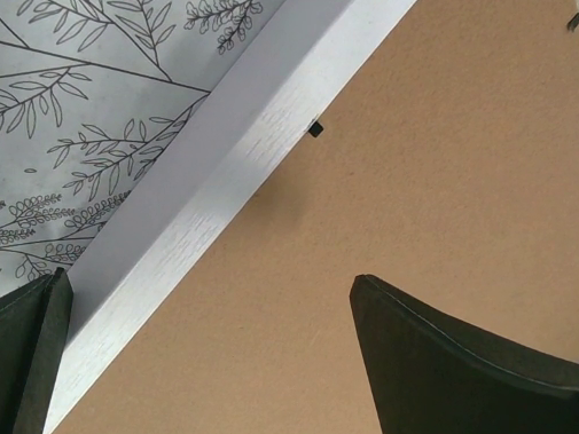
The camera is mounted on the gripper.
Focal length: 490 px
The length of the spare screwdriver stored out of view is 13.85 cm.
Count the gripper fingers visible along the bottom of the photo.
Two gripper fingers
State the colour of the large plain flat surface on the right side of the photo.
The large plain flat surface is brown.
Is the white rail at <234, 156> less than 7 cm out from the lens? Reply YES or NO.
NO
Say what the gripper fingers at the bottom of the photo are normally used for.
Grasping and holding objects
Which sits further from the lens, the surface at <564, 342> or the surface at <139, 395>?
the surface at <564, 342>
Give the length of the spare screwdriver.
The spare screwdriver is 13.85 cm long.
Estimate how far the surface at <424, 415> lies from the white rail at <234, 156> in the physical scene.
8.0 cm
